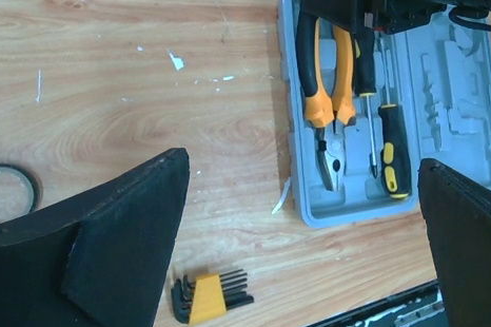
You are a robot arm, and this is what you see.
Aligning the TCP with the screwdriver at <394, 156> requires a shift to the right.
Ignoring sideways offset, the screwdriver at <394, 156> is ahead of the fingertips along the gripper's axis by 12.8 centimetres.
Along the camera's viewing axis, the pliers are 34.2 centimetres out.
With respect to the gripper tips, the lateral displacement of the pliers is 1.9 centimetres right.
